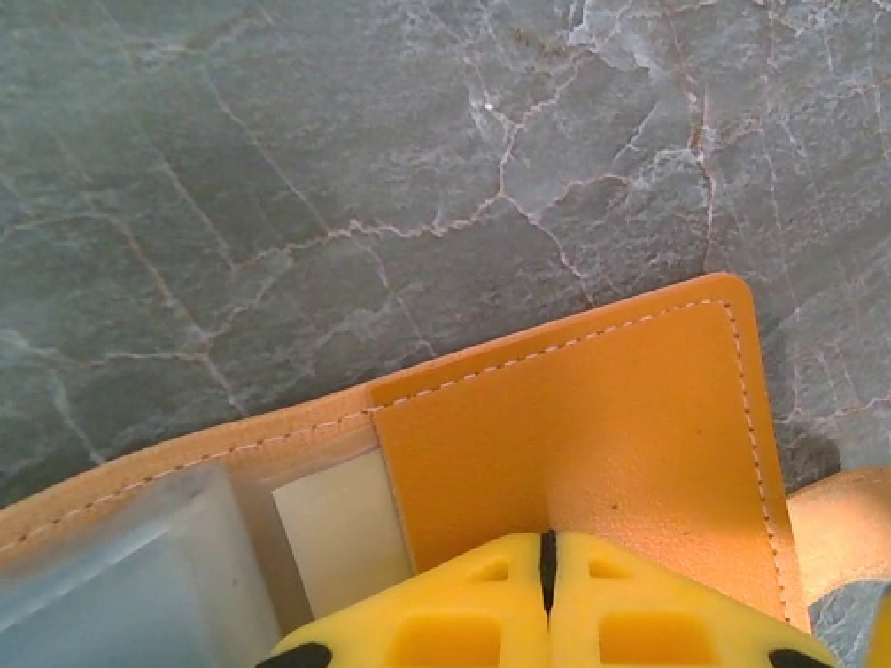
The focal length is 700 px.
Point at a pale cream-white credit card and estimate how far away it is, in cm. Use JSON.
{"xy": [340, 528], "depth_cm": 8.3}
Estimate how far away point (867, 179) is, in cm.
11.9
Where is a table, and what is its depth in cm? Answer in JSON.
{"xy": [422, 100], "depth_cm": 8.5}
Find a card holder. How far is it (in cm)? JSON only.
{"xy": [583, 419], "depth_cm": 9.6}
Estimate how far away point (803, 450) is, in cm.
12.0
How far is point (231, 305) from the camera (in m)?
0.078
